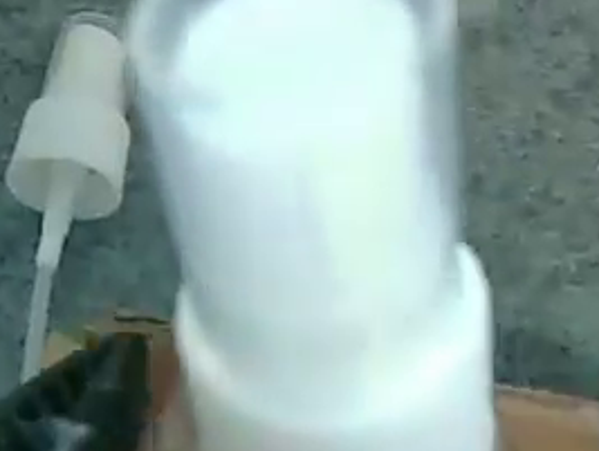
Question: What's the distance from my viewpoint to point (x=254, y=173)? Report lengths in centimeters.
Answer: Approximately 5.5 centimeters.

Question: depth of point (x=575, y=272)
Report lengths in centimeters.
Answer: That's 20.6 centimeters.

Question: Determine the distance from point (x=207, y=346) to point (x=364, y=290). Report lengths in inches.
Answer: ~0.5 inches

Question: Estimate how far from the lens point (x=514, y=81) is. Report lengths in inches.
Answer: 8.9 inches.

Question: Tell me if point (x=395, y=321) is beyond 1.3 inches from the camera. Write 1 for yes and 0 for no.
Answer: 1

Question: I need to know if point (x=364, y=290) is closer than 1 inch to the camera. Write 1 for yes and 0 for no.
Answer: 0

